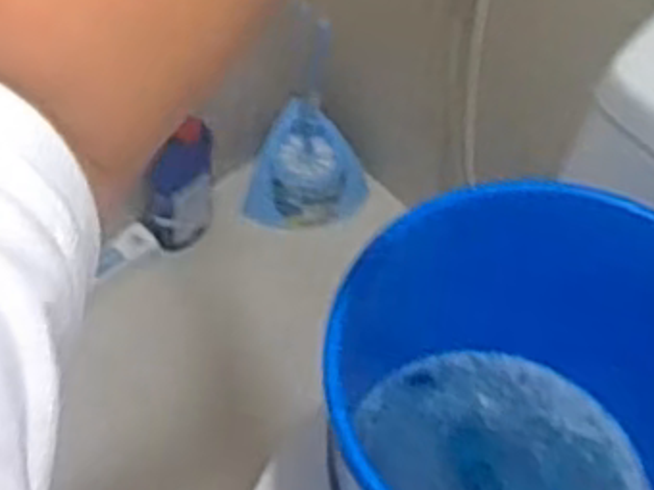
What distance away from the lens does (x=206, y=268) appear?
164.7 cm

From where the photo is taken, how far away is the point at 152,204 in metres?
1.557

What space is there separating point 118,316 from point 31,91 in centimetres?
134.6

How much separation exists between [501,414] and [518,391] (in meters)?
0.027

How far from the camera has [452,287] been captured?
102.1 cm

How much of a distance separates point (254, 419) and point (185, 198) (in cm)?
31.9

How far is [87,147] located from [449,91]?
1.116 meters

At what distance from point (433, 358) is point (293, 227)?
66.8cm

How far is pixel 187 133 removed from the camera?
1498 mm

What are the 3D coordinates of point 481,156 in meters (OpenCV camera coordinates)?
(0.184, -0.108, 1.422)

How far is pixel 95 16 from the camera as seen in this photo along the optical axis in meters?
0.289

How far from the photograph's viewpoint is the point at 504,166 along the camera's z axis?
1416mm

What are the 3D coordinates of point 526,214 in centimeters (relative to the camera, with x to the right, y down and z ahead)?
(16.5, -2.7, 99.9)

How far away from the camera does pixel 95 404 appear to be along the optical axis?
156.1cm

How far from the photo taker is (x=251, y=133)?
1605mm

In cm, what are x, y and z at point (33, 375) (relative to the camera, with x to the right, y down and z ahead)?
(-6.7, 3.0, 26.1)

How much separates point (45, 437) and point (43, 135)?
0.079 m

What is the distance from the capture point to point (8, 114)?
0.933ft
